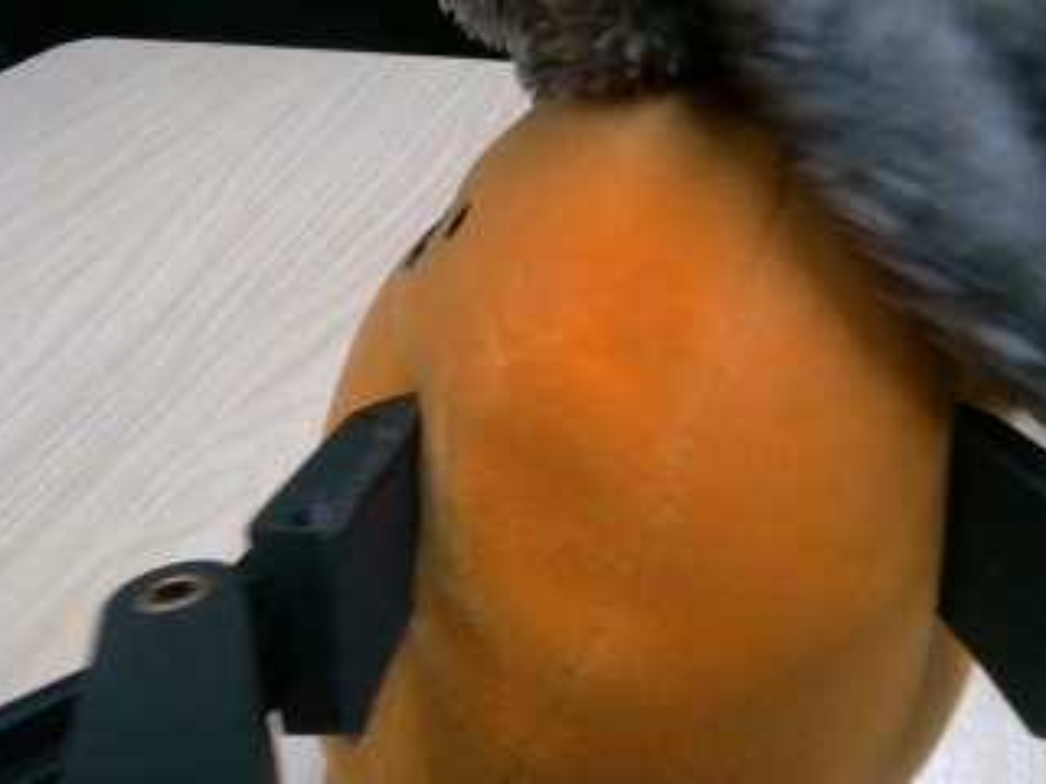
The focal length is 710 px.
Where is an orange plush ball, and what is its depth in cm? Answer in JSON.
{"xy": [642, 334], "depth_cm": 7.2}
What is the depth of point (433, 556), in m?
0.08
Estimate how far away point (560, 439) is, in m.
0.07
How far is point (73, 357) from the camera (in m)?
0.25
